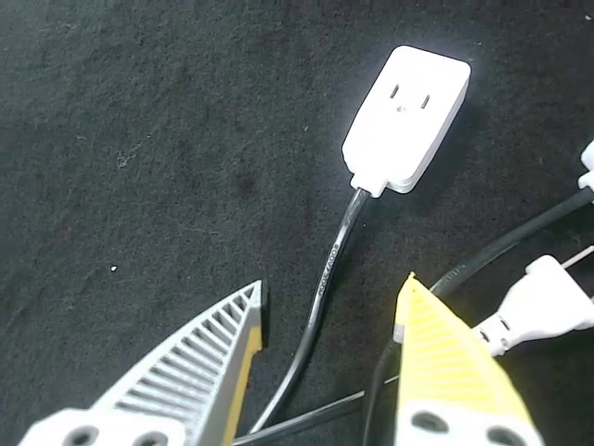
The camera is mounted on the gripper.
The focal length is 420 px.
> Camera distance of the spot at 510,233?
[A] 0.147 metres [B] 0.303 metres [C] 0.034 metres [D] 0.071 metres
A
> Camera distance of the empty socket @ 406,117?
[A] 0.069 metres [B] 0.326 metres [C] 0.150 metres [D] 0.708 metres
C
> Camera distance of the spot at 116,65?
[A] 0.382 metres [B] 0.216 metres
B
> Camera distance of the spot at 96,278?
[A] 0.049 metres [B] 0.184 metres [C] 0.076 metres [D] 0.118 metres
B
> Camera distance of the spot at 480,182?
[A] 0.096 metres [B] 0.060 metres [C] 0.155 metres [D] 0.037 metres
C
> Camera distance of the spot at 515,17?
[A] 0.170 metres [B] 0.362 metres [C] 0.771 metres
A
